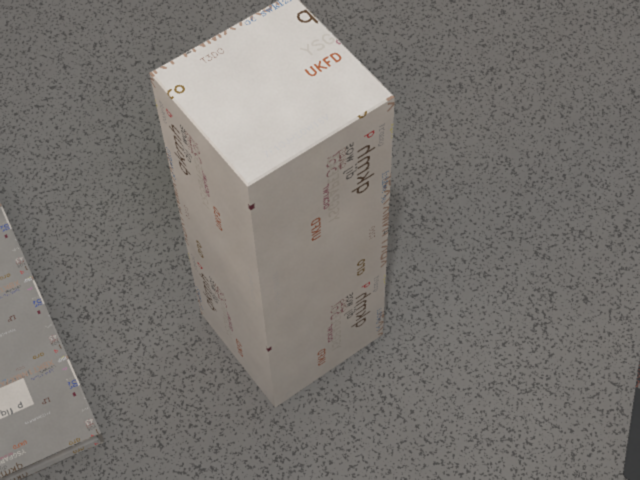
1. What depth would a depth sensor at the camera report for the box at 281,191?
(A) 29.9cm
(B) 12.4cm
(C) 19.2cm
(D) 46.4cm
(D) 46.4cm
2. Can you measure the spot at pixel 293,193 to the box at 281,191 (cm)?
0.8cm
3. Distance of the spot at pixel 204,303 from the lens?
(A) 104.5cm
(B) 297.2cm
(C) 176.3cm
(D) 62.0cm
(D) 62.0cm
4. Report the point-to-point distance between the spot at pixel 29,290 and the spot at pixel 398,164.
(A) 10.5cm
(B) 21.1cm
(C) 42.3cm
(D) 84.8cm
(B) 21.1cm
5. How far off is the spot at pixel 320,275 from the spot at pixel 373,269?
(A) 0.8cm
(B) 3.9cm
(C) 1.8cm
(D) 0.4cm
(B) 3.9cm
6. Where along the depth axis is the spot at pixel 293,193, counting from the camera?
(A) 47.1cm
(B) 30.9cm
(A) 47.1cm
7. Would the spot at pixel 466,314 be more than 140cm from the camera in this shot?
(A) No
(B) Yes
(A) No
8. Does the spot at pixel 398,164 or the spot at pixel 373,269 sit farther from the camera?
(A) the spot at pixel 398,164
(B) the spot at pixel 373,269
(A) the spot at pixel 398,164
